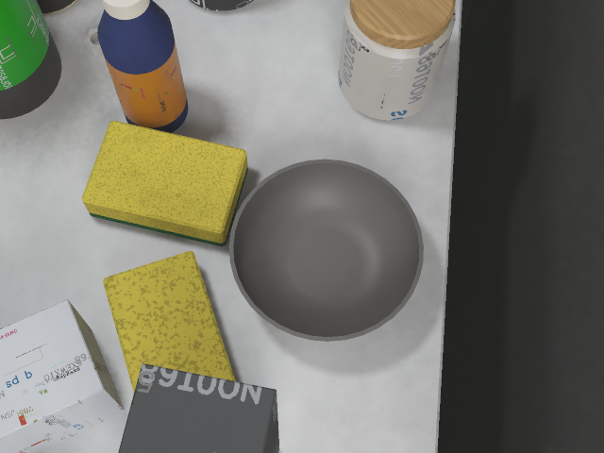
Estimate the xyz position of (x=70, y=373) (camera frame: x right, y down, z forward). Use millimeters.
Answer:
(-141, 89, 526)

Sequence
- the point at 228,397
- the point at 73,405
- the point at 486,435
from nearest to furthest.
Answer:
the point at 228,397 → the point at 73,405 → the point at 486,435

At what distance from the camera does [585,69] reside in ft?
1.937

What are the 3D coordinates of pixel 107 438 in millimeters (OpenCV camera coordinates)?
(-132, 143, 585)

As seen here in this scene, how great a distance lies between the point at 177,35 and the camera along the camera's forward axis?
0.708 metres

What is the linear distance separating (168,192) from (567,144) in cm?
28.7

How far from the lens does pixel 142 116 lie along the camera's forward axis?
643mm

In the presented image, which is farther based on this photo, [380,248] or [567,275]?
[380,248]

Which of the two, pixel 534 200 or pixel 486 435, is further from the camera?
pixel 486 435

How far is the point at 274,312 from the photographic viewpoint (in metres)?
0.600

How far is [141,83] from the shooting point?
23.59 inches

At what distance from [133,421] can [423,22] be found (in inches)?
13.19

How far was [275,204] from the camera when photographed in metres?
0.632

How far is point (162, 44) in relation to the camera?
577mm

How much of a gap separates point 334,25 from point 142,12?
21.2cm

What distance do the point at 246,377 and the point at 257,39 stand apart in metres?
0.279

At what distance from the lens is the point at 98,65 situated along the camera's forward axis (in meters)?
0.695
